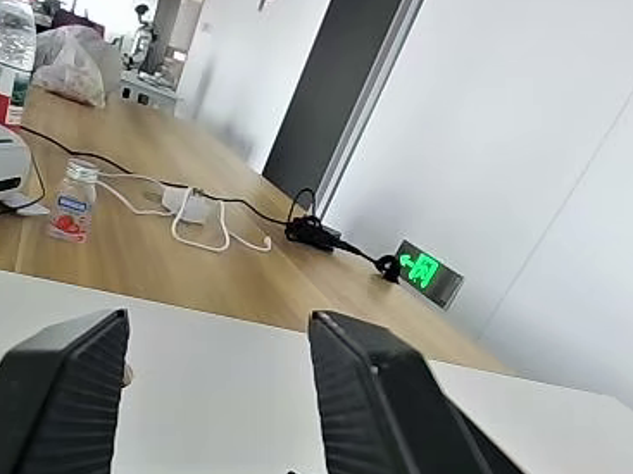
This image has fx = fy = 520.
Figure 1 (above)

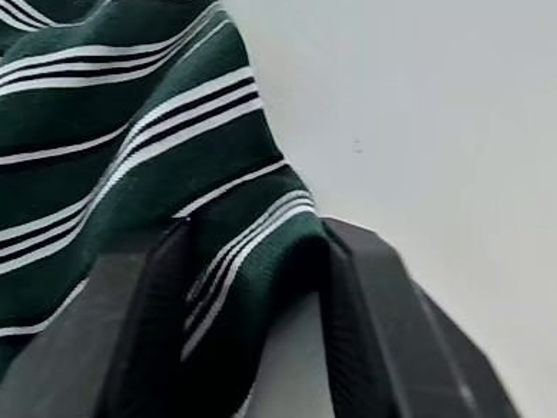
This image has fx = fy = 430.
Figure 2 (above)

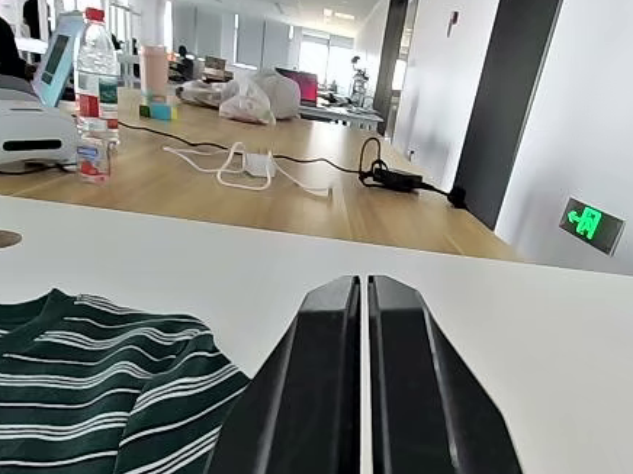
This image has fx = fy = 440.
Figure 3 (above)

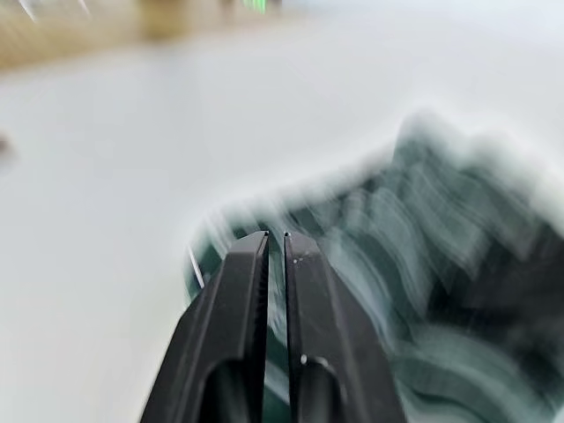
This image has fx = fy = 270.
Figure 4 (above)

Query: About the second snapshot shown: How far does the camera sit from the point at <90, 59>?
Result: It's 99 mm away.
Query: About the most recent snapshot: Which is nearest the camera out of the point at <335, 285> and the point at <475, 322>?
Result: That would be the point at <335, 285>.
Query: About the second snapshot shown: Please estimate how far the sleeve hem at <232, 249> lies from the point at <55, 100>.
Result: It comes to 52 mm.
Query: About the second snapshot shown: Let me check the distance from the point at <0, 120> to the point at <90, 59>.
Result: I get 24 mm.
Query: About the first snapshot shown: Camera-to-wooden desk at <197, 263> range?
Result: It's about 600 mm away.
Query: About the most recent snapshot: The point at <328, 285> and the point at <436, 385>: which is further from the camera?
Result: The point at <436, 385>, by depth.
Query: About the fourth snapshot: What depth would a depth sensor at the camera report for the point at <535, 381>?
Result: The depth is 114 mm.
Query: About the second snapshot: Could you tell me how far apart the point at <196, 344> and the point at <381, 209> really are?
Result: They're about 49 mm apart.
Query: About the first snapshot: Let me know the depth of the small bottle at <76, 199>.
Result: Close to 490 mm.
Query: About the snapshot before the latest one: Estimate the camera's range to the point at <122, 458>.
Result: It's 197 mm away.
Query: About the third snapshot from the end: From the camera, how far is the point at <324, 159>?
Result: That's 104 mm.
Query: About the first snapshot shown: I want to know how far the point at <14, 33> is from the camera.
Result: I'd estimate 603 mm.
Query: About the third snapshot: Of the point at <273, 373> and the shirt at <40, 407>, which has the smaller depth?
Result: The point at <273, 373> is nearer.
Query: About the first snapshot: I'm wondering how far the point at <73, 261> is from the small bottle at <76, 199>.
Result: 66 mm or so.
